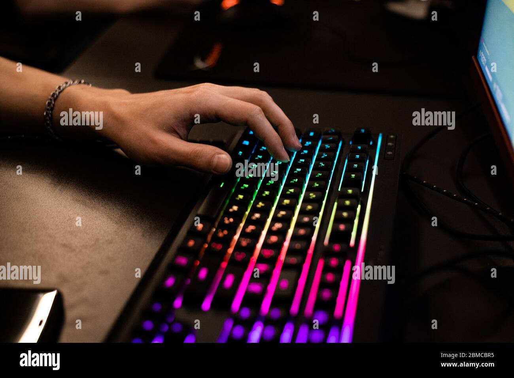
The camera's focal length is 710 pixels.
Please determine whether the silver chain bracelet is closer to the camera than the mechanical keyboard. Write 1 for yes and 0 for no.
0

Please determine whether the spot at (499, 272) is closer to the camera than the spot at (177, 117). Write 1 for yes and 0 for no.
1

What is the distance between the camera and the spot at (179, 247)?
52.1 centimetres

Estimate, in the real 3D scene, the distance from the silver chain bracelet seen at (53, 103) to the mechanical keyboard seen at (276, 248).
29.0 centimetres

